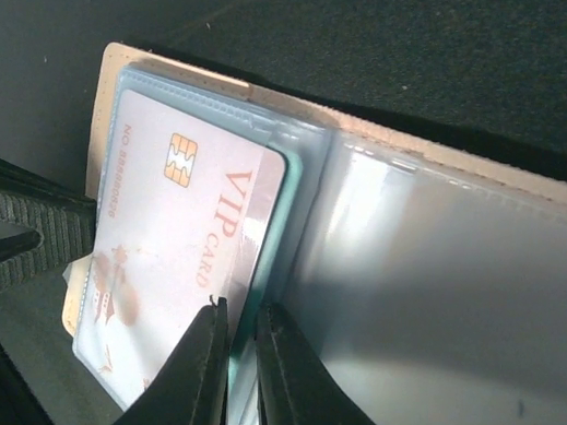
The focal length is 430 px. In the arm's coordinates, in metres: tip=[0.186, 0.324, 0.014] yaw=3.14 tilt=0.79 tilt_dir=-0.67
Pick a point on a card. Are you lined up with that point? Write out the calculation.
Card: pixel (188, 199)
Spot straight below the gripper: (247, 325)
Offset right in the picture ≈ -0.015 m
Offset up in the picture ≈ 0.028 m
Picture right, in the arm's axes = (cos(yaw), sin(yaw)) = (cos(3.14), sin(3.14)) = (-1.000, 0.002)
Picture up, in the arm's axes = (-sin(yaw), cos(yaw)) = (-0.002, -1.000)
Move = offset right * picture right + offset up * picture up = -0.015 * (-1.000, 0.002) + 0.028 * (-0.002, -1.000) = (0.015, -0.028) m
New position = tip + move = (0.186, 0.324) + (0.015, -0.028) = (0.201, 0.296) m
Length of the move = sqrt(0.015^2 + (-0.028)^2) = 0.032 m
Lined up (within 0.02 m)? 0.032 >= 0.02, so no
